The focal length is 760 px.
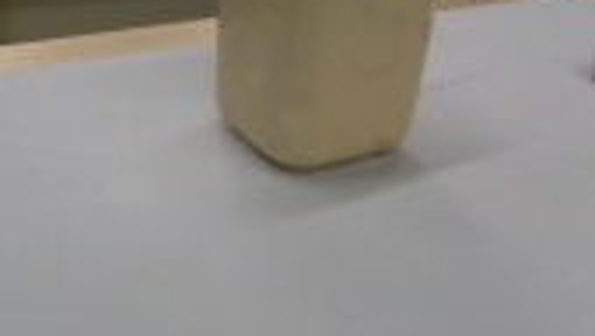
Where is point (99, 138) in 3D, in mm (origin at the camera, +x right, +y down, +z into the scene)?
(-99, -14, 374)

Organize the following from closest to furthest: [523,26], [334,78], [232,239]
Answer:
1. [232,239]
2. [334,78]
3. [523,26]

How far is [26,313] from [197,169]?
122mm

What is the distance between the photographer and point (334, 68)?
1.094 feet

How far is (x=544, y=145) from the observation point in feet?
1.36

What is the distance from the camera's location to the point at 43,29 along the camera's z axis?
5.207ft

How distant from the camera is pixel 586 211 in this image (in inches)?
14.05

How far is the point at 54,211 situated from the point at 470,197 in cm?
18.7

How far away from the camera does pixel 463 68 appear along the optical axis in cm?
50.6

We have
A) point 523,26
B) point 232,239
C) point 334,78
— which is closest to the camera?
point 232,239

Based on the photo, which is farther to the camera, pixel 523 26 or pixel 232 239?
pixel 523 26

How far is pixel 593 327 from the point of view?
282 mm

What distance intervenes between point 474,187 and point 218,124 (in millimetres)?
133

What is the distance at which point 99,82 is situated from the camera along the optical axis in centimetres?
43.5

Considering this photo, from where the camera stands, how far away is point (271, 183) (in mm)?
350

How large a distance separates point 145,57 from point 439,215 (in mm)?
223

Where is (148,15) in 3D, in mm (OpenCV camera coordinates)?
(-338, -340, 1722)

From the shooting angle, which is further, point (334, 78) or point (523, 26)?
point (523, 26)

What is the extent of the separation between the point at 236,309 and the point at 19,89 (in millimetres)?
219

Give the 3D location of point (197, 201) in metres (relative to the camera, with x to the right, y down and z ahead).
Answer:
(-0.044, 0.015, 0.332)

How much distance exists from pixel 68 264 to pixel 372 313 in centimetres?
11.6

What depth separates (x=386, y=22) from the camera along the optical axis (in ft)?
1.11
